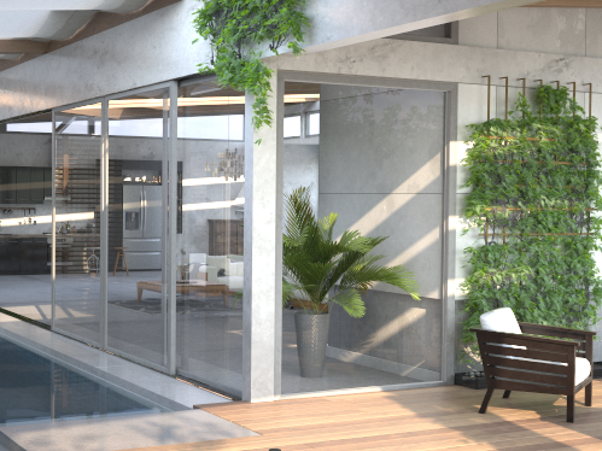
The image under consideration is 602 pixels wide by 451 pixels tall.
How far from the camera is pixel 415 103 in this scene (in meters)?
9.28

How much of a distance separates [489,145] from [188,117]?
2681mm

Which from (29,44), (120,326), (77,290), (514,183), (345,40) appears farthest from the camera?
(29,44)

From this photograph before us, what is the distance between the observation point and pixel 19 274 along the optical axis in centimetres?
2222

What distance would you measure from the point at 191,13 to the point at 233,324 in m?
2.60

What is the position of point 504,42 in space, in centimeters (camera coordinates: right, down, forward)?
(182, -164, 974)

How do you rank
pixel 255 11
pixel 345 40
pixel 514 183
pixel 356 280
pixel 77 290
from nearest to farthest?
pixel 345 40
pixel 255 11
pixel 356 280
pixel 514 183
pixel 77 290

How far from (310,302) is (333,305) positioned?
0.22m

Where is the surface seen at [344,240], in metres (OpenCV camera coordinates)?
(0.36, 0.13, 8.94)

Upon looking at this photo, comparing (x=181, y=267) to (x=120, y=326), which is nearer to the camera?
(x=181, y=267)

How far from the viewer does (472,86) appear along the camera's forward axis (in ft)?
31.4

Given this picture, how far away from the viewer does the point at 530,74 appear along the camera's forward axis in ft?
32.3

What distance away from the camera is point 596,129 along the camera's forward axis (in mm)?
10325

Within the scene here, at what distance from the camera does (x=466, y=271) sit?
9576mm

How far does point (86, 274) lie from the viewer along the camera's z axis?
11.9 meters

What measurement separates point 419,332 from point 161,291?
246cm

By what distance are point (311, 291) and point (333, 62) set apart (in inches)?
74.1

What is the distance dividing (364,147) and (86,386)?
329 cm

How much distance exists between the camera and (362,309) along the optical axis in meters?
9.05

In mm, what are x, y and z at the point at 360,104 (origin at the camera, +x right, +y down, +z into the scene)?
(490, -1013, 8992)

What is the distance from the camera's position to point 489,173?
9.50 metres

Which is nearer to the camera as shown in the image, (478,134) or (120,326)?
(478,134)

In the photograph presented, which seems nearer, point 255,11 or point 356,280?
point 255,11
